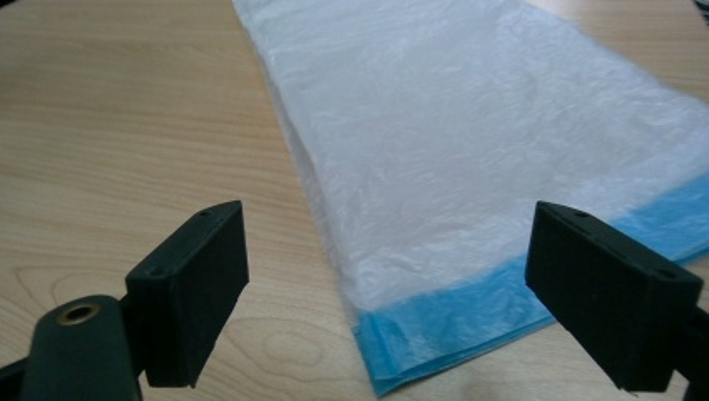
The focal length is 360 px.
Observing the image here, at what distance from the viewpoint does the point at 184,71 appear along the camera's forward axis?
31.1cm

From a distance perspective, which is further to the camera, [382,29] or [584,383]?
[382,29]

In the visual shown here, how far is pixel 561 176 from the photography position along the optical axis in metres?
0.186

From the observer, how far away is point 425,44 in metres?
0.290

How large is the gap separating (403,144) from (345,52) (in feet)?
0.411

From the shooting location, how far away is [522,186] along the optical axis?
185mm

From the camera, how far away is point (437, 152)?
0.679 feet

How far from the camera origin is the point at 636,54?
0.249 metres

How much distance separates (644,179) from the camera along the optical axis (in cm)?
17.8

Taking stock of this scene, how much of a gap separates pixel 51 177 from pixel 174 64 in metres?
0.143

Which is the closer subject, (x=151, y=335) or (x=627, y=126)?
(x=151, y=335)

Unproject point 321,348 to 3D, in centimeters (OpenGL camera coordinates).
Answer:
(-1.2, -5.8, -14.3)

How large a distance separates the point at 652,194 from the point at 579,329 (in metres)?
0.135

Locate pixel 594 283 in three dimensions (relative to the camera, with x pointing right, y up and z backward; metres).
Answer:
(0.051, -0.017, -0.075)

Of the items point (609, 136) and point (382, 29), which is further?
point (382, 29)

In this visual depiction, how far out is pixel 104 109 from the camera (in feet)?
0.936

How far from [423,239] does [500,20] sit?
0.232 meters

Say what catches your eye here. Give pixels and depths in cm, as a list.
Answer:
- bag (469, 142): 20.9 cm
